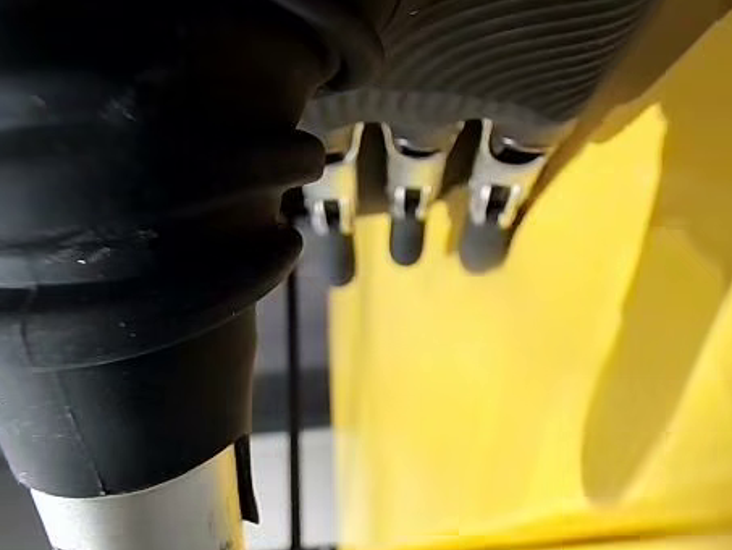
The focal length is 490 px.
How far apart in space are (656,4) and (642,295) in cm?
5.3

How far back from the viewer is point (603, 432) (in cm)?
10.5

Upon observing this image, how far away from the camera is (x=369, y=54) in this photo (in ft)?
0.221

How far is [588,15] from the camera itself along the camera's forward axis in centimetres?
7.9

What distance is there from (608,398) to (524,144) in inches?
2.40

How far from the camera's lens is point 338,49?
64mm

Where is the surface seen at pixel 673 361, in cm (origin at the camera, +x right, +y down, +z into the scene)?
(5.9, 1.7, 9.5)

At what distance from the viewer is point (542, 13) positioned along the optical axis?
0.077 m

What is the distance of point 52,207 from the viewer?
0.155 ft

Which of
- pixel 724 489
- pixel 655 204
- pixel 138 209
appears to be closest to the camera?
pixel 138 209

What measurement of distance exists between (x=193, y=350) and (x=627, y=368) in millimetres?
90

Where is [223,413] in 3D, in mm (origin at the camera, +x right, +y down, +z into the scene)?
(-21, 20, 69)

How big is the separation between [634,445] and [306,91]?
0.088 meters

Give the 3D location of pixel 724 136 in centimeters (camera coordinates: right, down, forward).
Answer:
(6.4, -2.4, 9.2)

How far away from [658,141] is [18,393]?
0.120 metres

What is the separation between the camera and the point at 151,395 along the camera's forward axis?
6.1 centimetres

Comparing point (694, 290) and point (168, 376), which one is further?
point (694, 290)

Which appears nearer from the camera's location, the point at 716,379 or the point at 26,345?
the point at 26,345

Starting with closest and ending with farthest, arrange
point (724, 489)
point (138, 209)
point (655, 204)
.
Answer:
point (138, 209) < point (724, 489) < point (655, 204)

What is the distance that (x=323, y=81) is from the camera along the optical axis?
0.222ft

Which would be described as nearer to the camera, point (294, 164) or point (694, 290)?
point (294, 164)

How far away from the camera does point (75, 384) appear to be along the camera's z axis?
58mm
